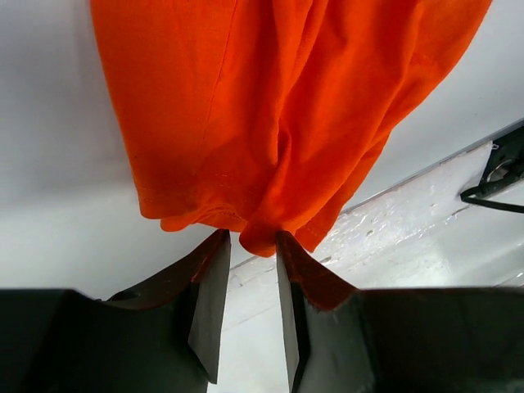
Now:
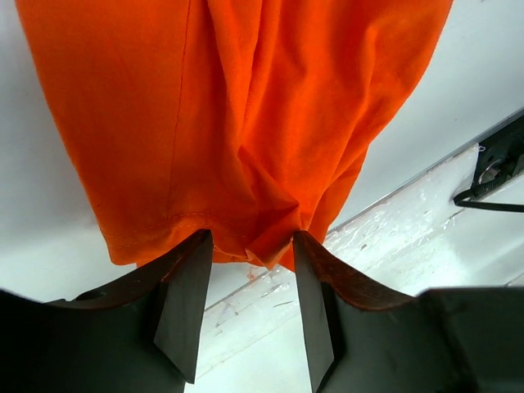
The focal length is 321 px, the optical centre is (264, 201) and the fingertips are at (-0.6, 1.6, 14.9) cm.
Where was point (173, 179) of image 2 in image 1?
[205, 138]
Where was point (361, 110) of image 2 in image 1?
[396, 89]
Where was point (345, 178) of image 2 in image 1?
[366, 158]
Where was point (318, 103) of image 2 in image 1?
[354, 79]
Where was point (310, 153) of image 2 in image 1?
[339, 128]
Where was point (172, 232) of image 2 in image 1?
[198, 192]
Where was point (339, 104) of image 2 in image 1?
[374, 82]
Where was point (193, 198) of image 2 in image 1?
[221, 159]
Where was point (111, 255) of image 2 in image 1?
[142, 208]
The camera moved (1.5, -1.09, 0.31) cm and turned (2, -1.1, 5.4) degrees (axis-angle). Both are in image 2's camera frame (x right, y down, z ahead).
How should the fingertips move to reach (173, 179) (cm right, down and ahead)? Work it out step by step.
Same point in image 1: (205, 138)
Lens distortion: small
Without the rotation = (205, 138) rotated by (-2, 1.1, -5.4) degrees = (207, 155)
Disparity in x = 207 - 173 = 34 px
Pixels from centre = 207 - 264 = -57 px
Depth = (focal length * move right - pixels from centre * move ahead) / disparity = (321 * 1.5 - (-57) * 0.31) / 34 = (481.5 - (-17.67)) / 34 = 499.17 / 34 = 14.7 cm
Right of the camera = (x - centre x) * depth / focal length = (173 - 264) * 14.7 / 321 = -4.2 cm
Down from the camera = (y - centre y) * depth / focal length = (179 - 201) * 14.7 / 321 = -1.0 cm
From the fingertips = (right, down, depth) - fingertips = (-4.2, -1.0, 14.7) - (-0.6, 1.6, 14.9) = (-3.6, -2.6, -0.2) cm
Between the fingers? no
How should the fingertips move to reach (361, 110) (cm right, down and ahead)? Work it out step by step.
Same point in image 1: (396, 89)
Lens distortion: small
Without the rotation = (396, 89) rotated by (-2, 1.1, -5.4) degrees = (391, 89)
Disparity in x = 391 - 361 = 30 px
Pixels from centre = 391 - 264 = 127 px
Depth = (focal length * move right - pixels from centre * move ahead) / disparity = (321 * 1.5 - 127 * 0.31) / 30 = (481.5 - 39.37) / 30 = 442.13 / 30 = 14.7 cm
Right of the camera = (x - centre x) * depth / focal length = (361 - 264) * 14.7 / 321 = 4.4 cm
Down from the camera = (y - centre y) * depth / focal length = (110 - 201) * 14.7 / 321 = -4.2 cm
From the fingertips = (right, down, depth) - fingertips = (4.4, -4.2, 14.7) - (-0.6, 1.6, 14.9) = (5.0, -5.8, -0.2) cm
Between the fingers? no
